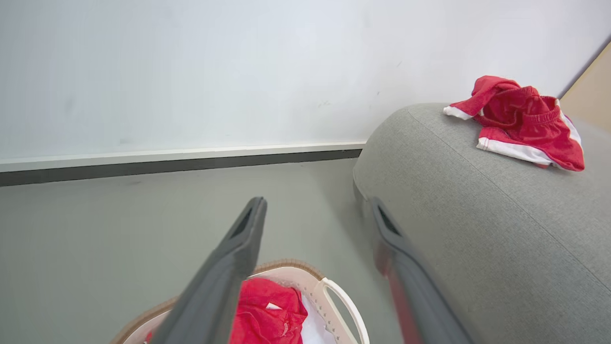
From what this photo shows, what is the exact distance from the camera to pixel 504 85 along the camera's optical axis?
0.404 meters

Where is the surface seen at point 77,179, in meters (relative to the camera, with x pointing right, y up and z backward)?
(-0.548, -0.017, -0.568)

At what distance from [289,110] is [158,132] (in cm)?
33.2

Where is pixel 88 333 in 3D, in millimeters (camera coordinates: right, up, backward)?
(-349, -259, -360)

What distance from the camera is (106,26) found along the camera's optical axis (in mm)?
421

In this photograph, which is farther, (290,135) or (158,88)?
(290,135)

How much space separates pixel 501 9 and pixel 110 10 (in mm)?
1005

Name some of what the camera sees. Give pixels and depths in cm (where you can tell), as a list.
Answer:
- basket (339, 303)
- seat (487, 234): 35.4 cm

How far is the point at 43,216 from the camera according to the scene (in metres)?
0.484

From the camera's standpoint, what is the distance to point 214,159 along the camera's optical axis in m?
0.689

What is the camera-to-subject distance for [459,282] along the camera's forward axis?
39.0 centimetres

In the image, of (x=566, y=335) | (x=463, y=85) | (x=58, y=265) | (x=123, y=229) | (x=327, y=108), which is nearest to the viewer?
(x=566, y=335)

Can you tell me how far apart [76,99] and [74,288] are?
0.358 m

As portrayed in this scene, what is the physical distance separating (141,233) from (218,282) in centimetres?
56.5

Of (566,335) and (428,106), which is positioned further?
(428,106)

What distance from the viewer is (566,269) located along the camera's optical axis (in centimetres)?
28.4

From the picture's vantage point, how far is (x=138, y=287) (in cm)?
43.0

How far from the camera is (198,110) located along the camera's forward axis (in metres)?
0.582
